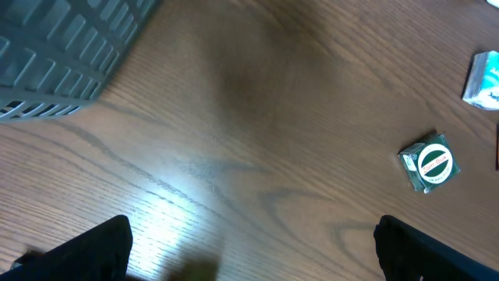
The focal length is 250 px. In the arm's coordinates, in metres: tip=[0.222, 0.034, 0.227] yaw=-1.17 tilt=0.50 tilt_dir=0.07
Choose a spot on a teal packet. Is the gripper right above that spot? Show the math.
Teal packet: pixel (480, 96)
Where the gripper would land: (218, 168)
Gap right in the picture ≈ 0.367 m
Gap up in the picture ≈ 0.104 m
Picture right, in the arm's axes = (cos(yaw), sin(yaw)) = (cos(-1.17), sin(-1.17)) = (0.390, -0.921)
Picture up, in the arm's axes = (-sin(yaw), cos(yaw)) = (0.921, 0.390)
Move = gap right * picture right + gap up * picture up = 0.367 * (0.390, -0.921) + 0.104 * (0.921, 0.390) = (0.239, -0.297) m
Goal = tip + move = (0.222, 0.034) + (0.239, -0.297) = (0.461, -0.263) m
Length of the move = sqrt(0.239^2 + (-0.297)^2) = 0.381 m
Lined up (within 0.02 m)? 0.381 >= 0.02, so no
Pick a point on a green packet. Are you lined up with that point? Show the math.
Green packet: pixel (426, 158)
Where the gripper would land: (218, 168)
Gap right in the picture ≈ 0.286 m
Gap up in the picture ≈ 0.014 m
Picture right, in the arm's axes = (cos(yaw), sin(yaw)) = (cos(-1.17), sin(-1.17)) = (0.390, -0.921)
Picture up, in the arm's axes = (-sin(yaw), cos(yaw)) = (0.921, 0.390)
Move = gap right * picture right + gap up * picture up = 0.286 * (0.390, -0.921) + 0.014 * (0.921, 0.390) = (0.124, -0.258) m
Goal = tip + move = (0.222, 0.034) + (0.124, -0.258) = (0.346, -0.224) m
Length of the move = sqrt(0.124^2 + (-0.258)^2) = 0.286 m
Lined up (within 0.02 m)? 0.286 >= 0.02, so no
